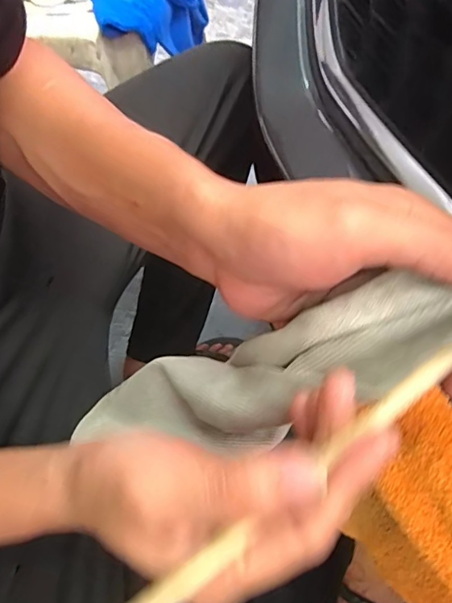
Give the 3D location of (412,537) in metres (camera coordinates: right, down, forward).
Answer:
(0.110, 0.140, 0.238)

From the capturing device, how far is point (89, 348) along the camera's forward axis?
419 millimetres

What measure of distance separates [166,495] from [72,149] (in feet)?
0.741

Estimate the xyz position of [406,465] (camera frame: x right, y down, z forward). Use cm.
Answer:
(11.1, 10.1, 25.6)

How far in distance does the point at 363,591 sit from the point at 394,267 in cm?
52.5

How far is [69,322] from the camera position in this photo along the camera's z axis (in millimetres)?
431

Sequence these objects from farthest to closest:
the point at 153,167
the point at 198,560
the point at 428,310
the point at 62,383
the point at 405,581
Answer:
the point at 62,383
the point at 405,581
the point at 153,167
the point at 428,310
the point at 198,560

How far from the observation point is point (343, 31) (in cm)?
44.2

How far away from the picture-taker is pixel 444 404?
0.820ft

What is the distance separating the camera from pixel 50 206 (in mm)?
465

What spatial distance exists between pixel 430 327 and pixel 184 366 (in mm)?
174

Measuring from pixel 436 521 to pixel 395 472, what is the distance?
3.7 centimetres

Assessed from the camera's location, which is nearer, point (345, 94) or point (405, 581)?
point (405, 581)

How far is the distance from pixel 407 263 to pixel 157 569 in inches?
6.42

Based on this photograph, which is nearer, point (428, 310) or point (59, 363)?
point (428, 310)

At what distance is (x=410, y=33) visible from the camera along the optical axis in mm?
351

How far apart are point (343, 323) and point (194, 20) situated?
0.810 m

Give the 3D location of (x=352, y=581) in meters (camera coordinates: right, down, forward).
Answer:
(0.172, 0.379, 0.536)

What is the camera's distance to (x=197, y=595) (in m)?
0.154

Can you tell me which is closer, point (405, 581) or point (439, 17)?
point (405, 581)

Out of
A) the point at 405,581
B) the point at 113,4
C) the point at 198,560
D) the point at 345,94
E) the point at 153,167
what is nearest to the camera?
the point at 198,560

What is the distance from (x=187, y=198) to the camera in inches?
9.34

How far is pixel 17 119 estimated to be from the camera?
328 mm
